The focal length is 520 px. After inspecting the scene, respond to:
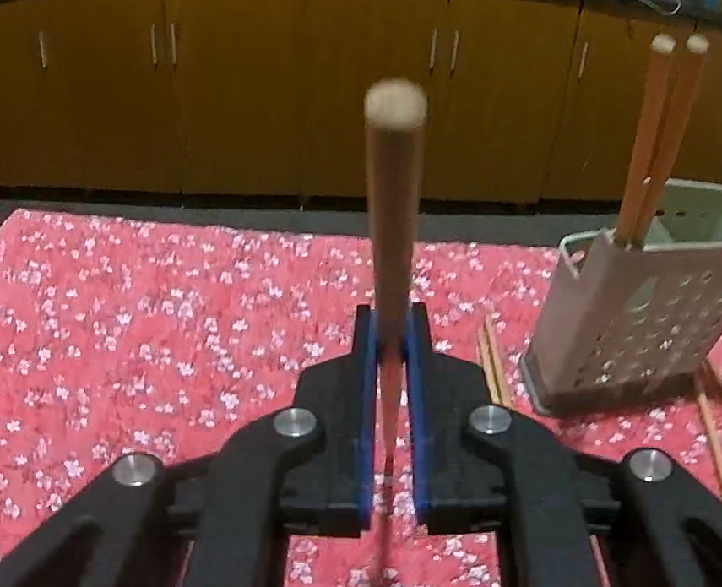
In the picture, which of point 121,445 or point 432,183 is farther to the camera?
point 432,183

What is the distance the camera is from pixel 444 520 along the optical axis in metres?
0.07

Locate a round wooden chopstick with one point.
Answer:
[393,201]

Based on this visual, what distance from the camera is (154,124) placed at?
135.6cm

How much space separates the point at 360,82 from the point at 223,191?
21.21 inches

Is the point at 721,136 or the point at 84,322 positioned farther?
the point at 721,136

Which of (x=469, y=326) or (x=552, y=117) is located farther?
(x=552, y=117)

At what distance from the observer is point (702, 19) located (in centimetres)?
114.4

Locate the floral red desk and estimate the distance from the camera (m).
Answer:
(98, 361), 0.325 m

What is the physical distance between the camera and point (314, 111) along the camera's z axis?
135.2 cm

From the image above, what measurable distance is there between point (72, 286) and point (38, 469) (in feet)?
0.54

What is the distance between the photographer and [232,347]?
13.72 inches

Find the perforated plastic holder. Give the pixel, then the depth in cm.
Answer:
[638, 319], 26.3 cm

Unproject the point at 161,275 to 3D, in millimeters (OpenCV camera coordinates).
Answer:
(-159, -10, 394)

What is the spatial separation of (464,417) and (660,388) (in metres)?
0.30

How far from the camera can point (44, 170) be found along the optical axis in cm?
144.5

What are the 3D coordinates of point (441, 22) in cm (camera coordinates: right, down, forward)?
(20.3, -68.7, 118.4)

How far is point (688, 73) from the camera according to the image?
0.416 ft

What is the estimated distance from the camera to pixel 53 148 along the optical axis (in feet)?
4.56

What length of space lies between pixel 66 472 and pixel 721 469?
40.3cm
